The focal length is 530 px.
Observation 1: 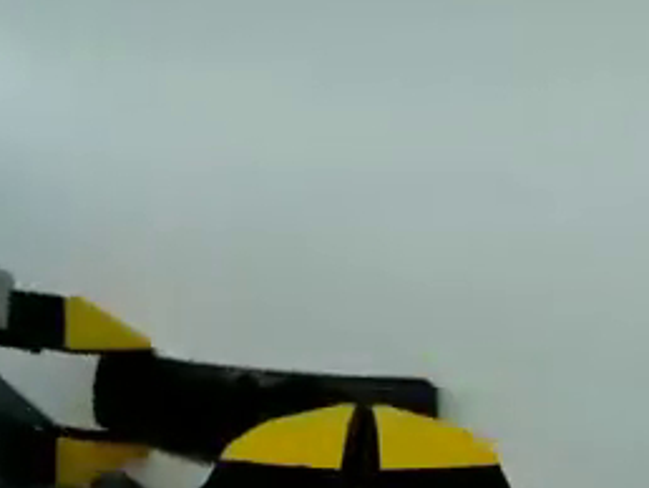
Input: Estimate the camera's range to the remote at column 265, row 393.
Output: 17.4 centimetres
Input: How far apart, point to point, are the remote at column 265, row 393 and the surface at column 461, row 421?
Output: 6.4 centimetres
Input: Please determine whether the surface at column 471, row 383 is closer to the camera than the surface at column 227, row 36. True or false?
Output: true
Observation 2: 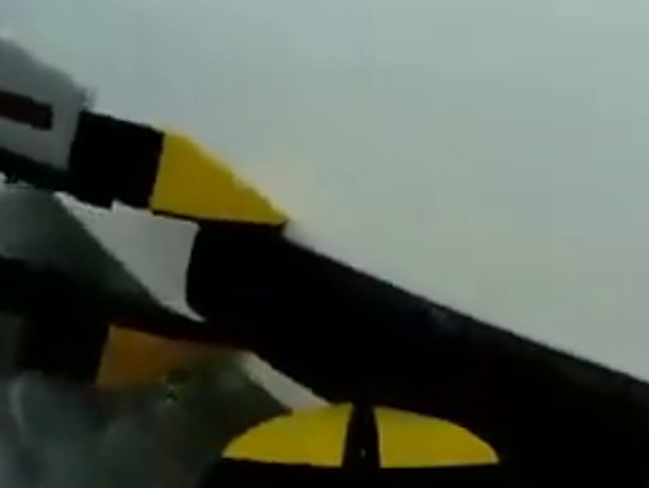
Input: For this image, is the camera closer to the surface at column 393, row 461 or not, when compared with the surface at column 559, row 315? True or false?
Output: true
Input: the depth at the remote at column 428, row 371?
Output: 13.3 centimetres
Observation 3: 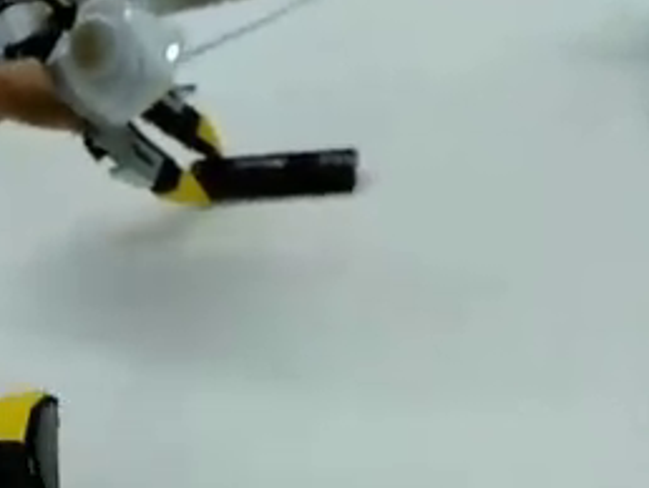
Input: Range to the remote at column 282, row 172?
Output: 41.5 centimetres
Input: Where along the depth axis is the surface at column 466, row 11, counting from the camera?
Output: 68.1 centimetres
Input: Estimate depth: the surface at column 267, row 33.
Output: 82.3 centimetres
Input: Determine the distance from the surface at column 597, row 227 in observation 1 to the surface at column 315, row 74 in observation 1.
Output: 13.7 centimetres
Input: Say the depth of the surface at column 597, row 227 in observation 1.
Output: 15.3 centimetres
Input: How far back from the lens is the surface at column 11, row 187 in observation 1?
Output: 33.9 centimetres
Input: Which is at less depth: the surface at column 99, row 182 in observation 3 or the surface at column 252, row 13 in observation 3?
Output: the surface at column 99, row 182 in observation 3
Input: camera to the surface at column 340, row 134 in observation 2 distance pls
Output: 16.4 centimetres
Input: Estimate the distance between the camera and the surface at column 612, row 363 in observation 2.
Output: 11.2 centimetres
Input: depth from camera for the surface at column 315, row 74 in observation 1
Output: 22.7 centimetres
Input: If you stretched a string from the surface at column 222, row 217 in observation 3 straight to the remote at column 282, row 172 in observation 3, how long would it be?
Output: 6.1 centimetres
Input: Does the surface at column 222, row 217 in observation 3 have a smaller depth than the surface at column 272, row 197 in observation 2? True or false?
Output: false
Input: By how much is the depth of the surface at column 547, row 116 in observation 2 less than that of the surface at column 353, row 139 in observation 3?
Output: 34.4 centimetres
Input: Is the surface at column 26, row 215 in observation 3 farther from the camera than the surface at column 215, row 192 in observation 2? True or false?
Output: true
